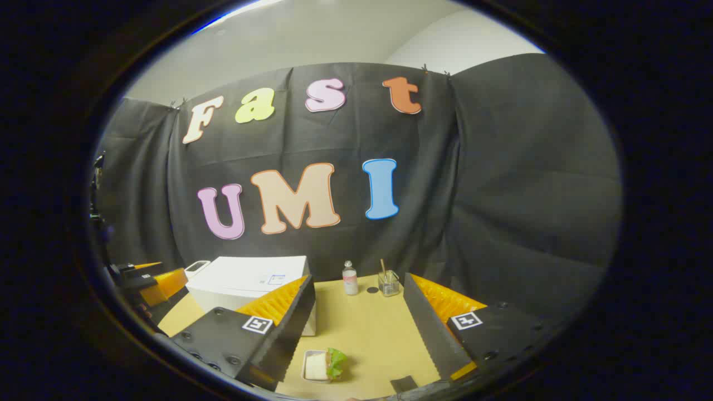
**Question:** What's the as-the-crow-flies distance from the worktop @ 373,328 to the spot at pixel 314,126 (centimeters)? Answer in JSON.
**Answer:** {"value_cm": 94.9}

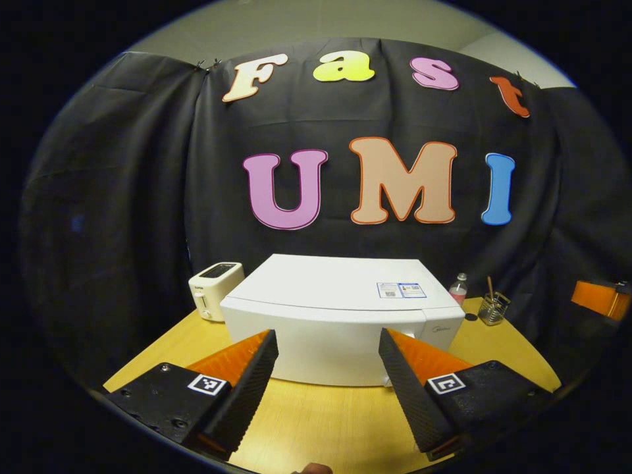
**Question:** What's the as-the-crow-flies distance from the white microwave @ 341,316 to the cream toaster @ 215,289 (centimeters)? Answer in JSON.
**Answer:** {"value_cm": 42.7}

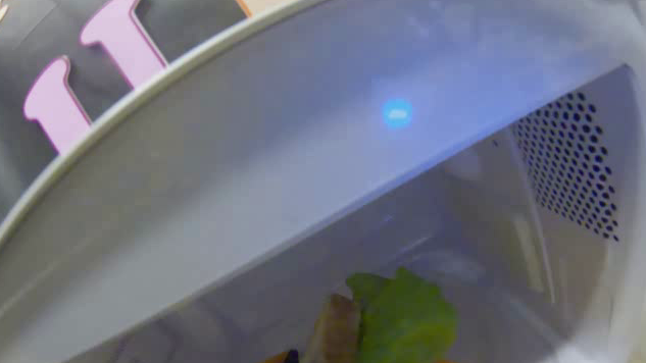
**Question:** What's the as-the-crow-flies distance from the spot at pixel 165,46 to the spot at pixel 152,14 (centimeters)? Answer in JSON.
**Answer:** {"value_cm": 7.0}

